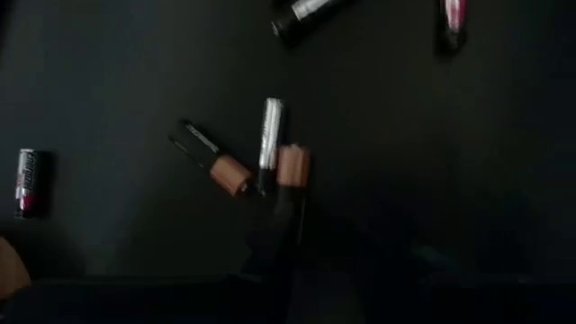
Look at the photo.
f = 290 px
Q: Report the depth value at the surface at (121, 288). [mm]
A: 35 mm
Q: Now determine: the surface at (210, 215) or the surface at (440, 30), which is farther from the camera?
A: the surface at (210, 215)
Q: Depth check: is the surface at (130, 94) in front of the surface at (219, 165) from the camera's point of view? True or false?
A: false
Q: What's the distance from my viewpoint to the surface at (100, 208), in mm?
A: 171 mm
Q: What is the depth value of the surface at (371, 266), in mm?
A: 80 mm
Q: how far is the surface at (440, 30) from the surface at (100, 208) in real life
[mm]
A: 202 mm
